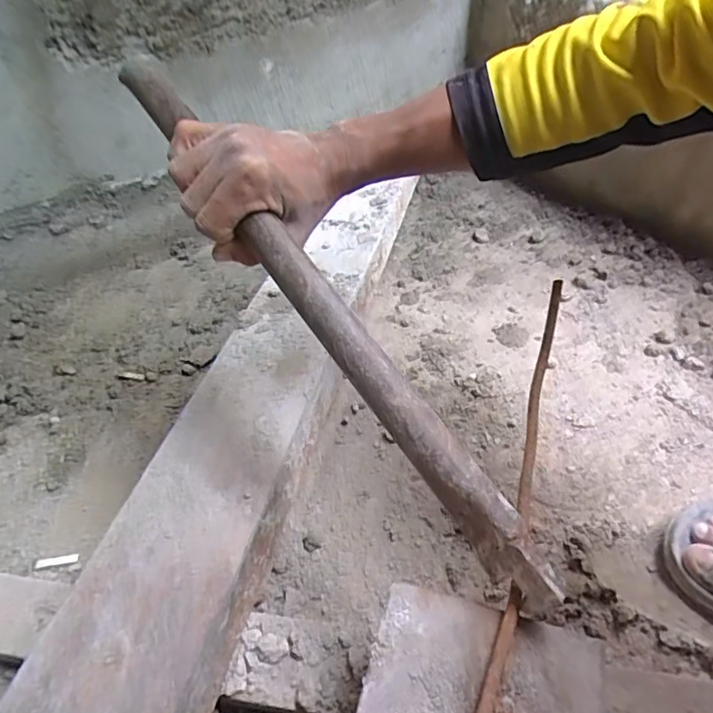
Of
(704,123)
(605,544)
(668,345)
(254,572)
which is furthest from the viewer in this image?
(668,345)

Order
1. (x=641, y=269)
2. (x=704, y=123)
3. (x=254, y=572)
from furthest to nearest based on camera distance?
(x=641, y=269)
(x=254, y=572)
(x=704, y=123)

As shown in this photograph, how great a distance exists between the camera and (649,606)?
0.432m

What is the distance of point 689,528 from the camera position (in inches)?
17.78

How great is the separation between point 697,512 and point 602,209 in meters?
0.533

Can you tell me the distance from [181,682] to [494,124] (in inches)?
17.05

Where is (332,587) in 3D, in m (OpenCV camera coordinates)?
(-0.022, 0.206, 0.470)

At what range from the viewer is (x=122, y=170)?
2.683ft

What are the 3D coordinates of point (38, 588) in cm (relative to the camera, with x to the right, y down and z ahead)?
(-27.6, 20.1, 45.6)

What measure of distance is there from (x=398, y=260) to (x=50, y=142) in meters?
0.529

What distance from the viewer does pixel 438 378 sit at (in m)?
0.638

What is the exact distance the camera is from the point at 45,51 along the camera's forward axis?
0.691 meters

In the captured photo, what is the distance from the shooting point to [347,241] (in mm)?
691

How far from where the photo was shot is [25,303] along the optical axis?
2.679 ft

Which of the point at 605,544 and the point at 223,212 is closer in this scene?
the point at 223,212

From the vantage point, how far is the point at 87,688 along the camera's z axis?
1.125ft

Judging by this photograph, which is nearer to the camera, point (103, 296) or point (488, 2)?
point (103, 296)

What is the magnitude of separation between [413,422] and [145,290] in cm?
65.4

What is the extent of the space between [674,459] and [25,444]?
2.357 feet

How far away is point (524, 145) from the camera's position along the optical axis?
1.186 ft

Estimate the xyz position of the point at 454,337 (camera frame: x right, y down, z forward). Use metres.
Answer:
(0.128, -0.025, 0.686)

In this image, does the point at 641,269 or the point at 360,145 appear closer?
the point at 360,145

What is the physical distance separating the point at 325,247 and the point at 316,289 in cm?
36.1
